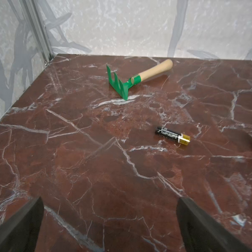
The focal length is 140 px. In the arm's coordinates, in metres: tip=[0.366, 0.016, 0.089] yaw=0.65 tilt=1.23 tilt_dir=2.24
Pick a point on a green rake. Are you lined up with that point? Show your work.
Green rake: pixel (136, 79)
Spot straight below the gripper: (112, 229)
Offset right in the image ≈ 0.056 m
Offset up in the image ≈ 0.246 m
Image right, in the arm's axes = (cos(yaw), sin(yaw)) = (cos(0.65), sin(0.65)) = (0.796, 0.605)
Image up, in the arm's axes = (-sin(yaw), cos(yaw)) = (-0.605, 0.796)
Move = offset right × image right + offset up × image up = 0.056 × (0.796, 0.605) + 0.246 × (-0.605, 0.796) = (-0.104, 0.230) m
Target = tip + move = (0.366, 0.016) + (-0.104, 0.230) = (0.262, 0.246) m
Length of the move = √((-0.104)² + 0.230²) = 0.252 m
Lined up (within 0.02 m)? 0.252 ≥ 0.02, so no
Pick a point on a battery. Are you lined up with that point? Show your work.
Battery: pixel (172, 134)
Spot straight below the gripper: (112, 229)
Offset right in the image ≈ 0.093 m
Offset up in the image ≈ 0.109 m
Image right, in the arm's axes = (cos(yaw), sin(yaw)) = (cos(0.65), sin(0.65)) = (0.796, 0.605)
Image up, in the arm's axes = (-sin(yaw), cos(yaw)) = (-0.605, 0.796)
Move = offset right × image right + offset up × image up = 0.093 × (0.796, 0.605) + 0.109 × (-0.605, 0.796) = (0.008, 0.143) m
Target = tip + move = (0.366, 0.016) + (0.008, 0.143) = (0.374, 0.159) m
Length of the move = √(0.008² + 0.143²) = 0.143 m
Lined up (within 0.02 m)? 0.143 ≥ 0.02, so no
